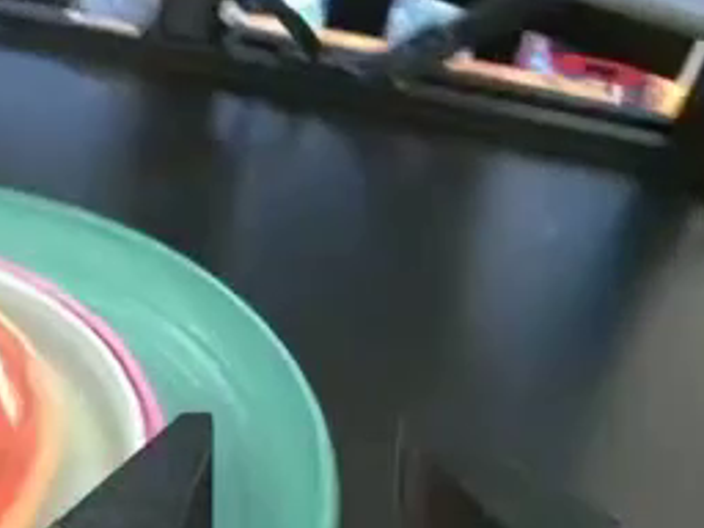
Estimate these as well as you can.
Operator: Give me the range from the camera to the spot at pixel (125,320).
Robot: 30.0 centimeters
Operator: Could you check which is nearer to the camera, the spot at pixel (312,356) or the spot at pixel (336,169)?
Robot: the spot at pixel (312,356)
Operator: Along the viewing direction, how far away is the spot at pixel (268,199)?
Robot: 47.5 centimeters
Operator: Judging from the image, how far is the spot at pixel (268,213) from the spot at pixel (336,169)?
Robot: 8.2 centimeters
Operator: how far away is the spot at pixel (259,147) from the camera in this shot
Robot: 53.0 centimeters
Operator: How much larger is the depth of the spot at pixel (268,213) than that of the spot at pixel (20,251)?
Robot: 14.4 centimeters
